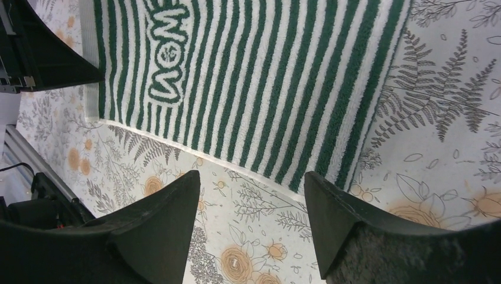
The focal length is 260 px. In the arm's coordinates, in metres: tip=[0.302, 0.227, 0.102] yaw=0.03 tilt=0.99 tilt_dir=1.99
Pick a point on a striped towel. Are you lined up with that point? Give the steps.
Striped towel: at (246, 78)
Going straight down, the gripper lands at: (305, 164)
Error right in the image ~ -0.059 m
Error up in the image ~ 0.084 m
Image right, in the arm's axes = (cos(yaw), sin(yaw)) = (cos(0.03), sin(0.03)) = (1.000, 0.030)
Image up, in the arm's axes = (-sin(yaw), cos(yaw)) = (-0.030, 1.000)
Move = error right * image right + error up * image up = -0.059 * (1.000, 0.030) + 0.084 * (-0.030, 1.000) = (-0.062, 0.082) m
New position = tip + move = (0.302, 0.227) + (-0.062, 0.082) = (0.240, 0.309) m
Length of the move = sqrt((-0.062)**2 + 0.082**2) = 0.103 m
Lined up (within 0.02 m)? 0.103 >= 0.02, so no
